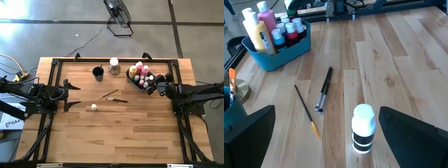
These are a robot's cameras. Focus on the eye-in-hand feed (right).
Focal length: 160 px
**Question:** What is the projected distance from the fingertips to the lone pot seen at column 363, row 128 along the approach direction? Use inches. Leave out the unit.
**Answer:** 3.5

**Question:** From the jaws, how far left or right is the lone pot seen at column 363, row 128? Use inches. Leave out the unit. Positive means right.
**Answer:** 2.3

**Question:** Is the gap between the fingertips and the bin seen at column 283, row 59 smaller than 31 inches?
**Answer:** Yes

**Question:** Tell me whether the hand should shift up or down, as the wrist camera sees it, to point at the lone pot seen at column 363, row 128.
**Answer:** down

**Question:** How far off is the brushes seen at column 322, row 90 from the hand's fingertips? Use inches. Leave out the unit.
**Answer:** 10.9

